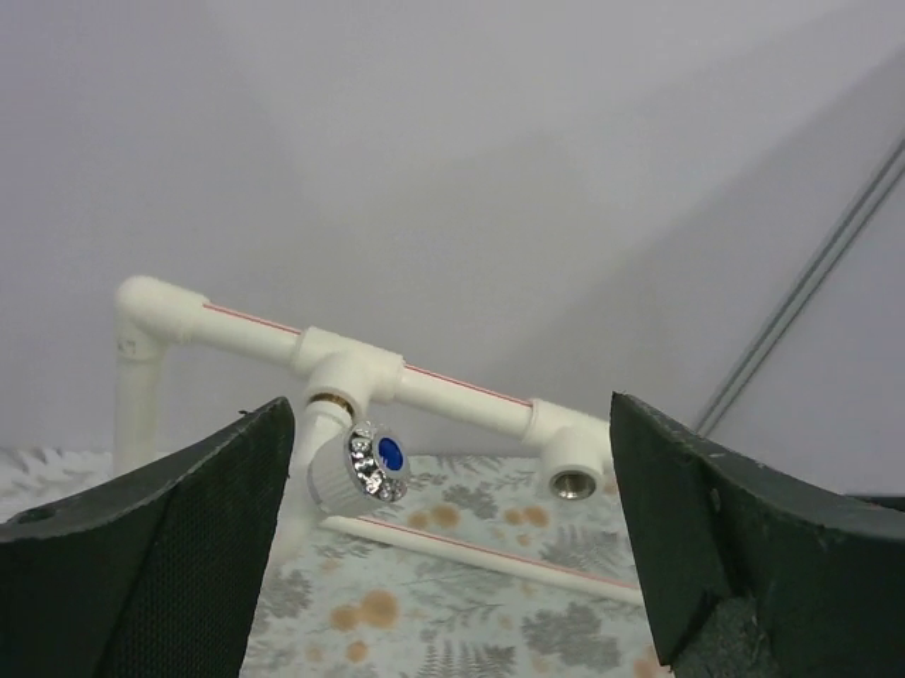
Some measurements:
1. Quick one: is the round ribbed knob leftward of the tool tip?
yep
